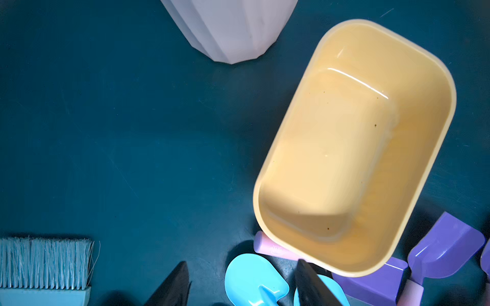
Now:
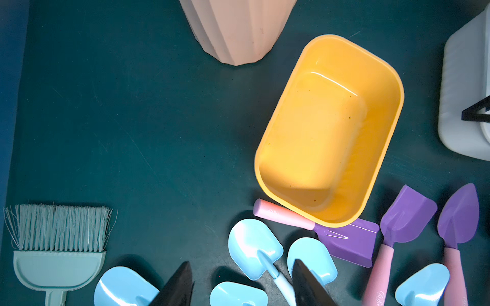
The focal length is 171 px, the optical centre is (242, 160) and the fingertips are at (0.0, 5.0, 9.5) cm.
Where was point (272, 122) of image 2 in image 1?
[279, 136]
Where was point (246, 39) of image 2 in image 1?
[242, 34]
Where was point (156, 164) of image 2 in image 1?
[141, 189]
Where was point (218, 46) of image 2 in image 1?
[208, 44]
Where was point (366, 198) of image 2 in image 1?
[396, 240]
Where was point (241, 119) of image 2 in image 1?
[239, 132]
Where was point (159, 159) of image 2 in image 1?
[143, 183]
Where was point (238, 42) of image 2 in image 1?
[231, 38]
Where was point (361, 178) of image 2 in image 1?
[391, 209]
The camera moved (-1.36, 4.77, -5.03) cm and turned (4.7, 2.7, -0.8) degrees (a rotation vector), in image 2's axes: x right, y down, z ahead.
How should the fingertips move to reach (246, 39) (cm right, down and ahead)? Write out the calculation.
In image 1: (242, 34)
Lens distortion: small, but non-square pixels can throw off triangulation
Estimated depth ≈ 23.2 cm
Right of the camera ≈ 0.5 cm
Down from the camera ≈ -15.4 cm
From the fingertips = (right, down, depth) - fingertips = (0.5, -15.4, 23.2) - (0.0, 5.0, 9.5) = (0.5, -20.4, 13.7) cm
Would the fingertips close on that exact spot? no
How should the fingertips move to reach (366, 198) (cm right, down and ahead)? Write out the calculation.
In image 1: (396, 240)
Lens distortion: small
With the camera's turn undone = (396, 240) rotated by (-4.7, -2.7, 0.8) degrees = (387, 256)
Disparity in y = 256 - 198 = 58 px
Pixels from centre = 256 - 160 = 96 px
Depth = (focal length * move down - pixels from centre * move ahead) / disparity = (171 * 4.77 - 96 * (-5.03)) / 58 = (815.67 - (-482.88)) / 58 = 1298.55 / 58 = 22.4 cm
Right of the camera ≈ 16.2 cm
Down from the camera ≈ 4.6 cm
From the fingertips = (right, down, depth) - fingertips = (16.2, 4.6, 22.4) - (0.0, 5.0, 9.5) = (16.2, -0.4, 12.9) cm
Would the fingertips close on that exact spot? no
